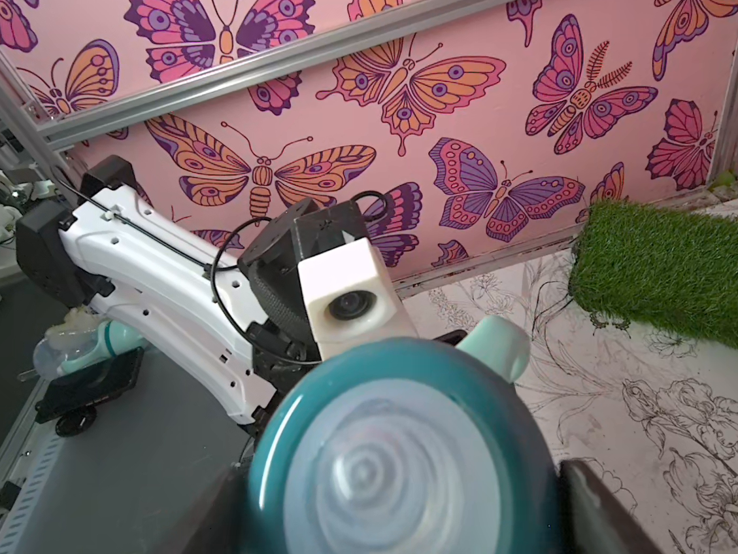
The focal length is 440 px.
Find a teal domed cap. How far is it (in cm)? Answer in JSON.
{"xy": [400, 532], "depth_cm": 7.2}
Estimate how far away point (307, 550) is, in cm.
7.4
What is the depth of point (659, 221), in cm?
68.0
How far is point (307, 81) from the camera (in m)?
0.621
